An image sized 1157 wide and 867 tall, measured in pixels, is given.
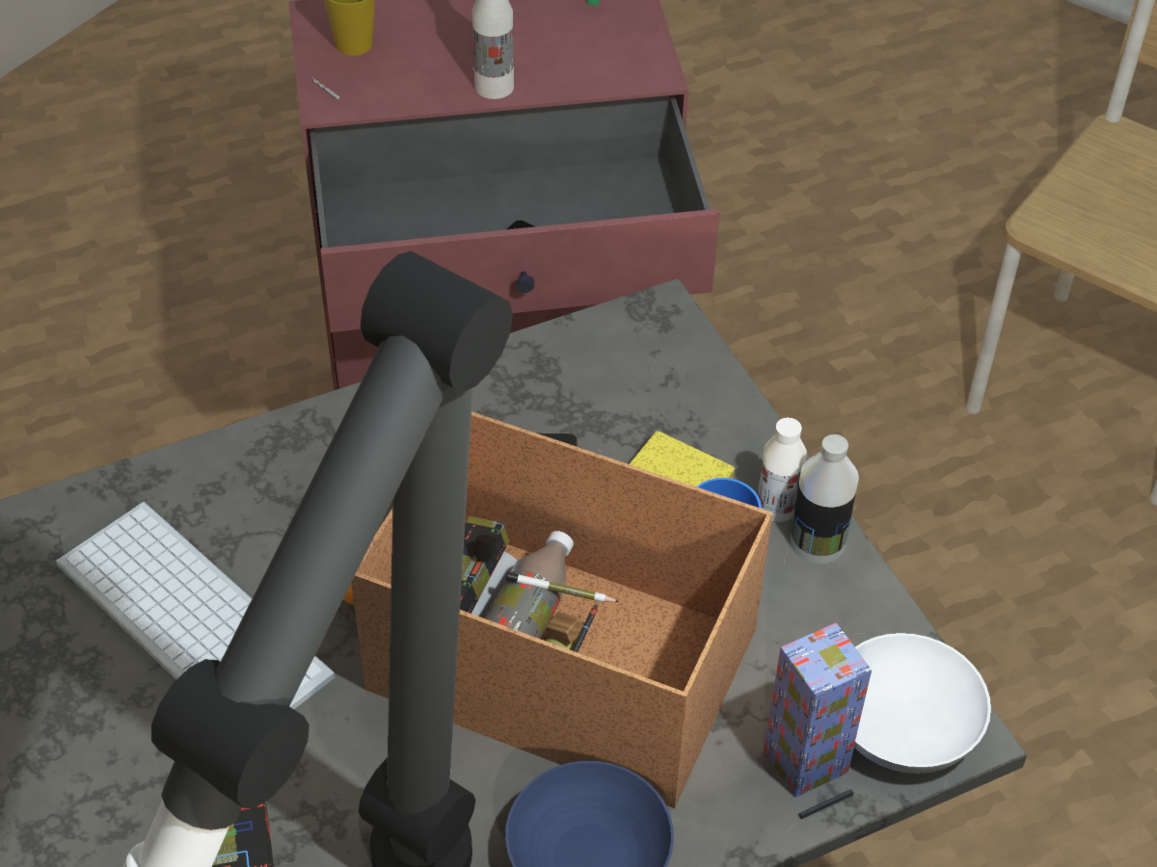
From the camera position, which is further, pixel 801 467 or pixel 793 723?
pixel 801 467

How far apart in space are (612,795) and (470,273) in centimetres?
92.9

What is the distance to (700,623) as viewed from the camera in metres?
2.18

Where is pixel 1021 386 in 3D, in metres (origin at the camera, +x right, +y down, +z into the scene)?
(0.857, -0.090, 3.589)

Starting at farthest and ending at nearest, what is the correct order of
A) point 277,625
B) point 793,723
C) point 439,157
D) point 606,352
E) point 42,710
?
point 439,157
point 606,352
point 42,710
point 793,723
point 277,625

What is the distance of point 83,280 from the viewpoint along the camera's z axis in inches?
147.54

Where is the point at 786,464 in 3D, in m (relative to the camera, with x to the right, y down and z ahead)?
(0.248, 0.037, 2.212)

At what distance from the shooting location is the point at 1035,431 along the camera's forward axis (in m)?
3.51

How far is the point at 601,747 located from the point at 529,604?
182 mm

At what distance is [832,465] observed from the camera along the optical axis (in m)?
2.14

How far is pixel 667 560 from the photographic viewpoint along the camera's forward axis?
2148 millimetres

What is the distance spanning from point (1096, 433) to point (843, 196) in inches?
31.12

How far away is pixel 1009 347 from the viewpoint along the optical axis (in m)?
3.66

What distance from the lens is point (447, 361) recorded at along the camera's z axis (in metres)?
1.42

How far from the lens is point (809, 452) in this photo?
3.47m

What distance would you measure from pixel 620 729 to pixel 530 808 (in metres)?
0.14

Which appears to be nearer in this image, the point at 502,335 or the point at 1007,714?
the point at 502,335
